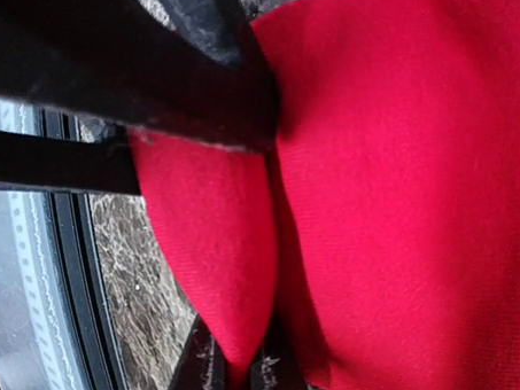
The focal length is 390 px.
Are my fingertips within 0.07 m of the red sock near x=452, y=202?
Yes

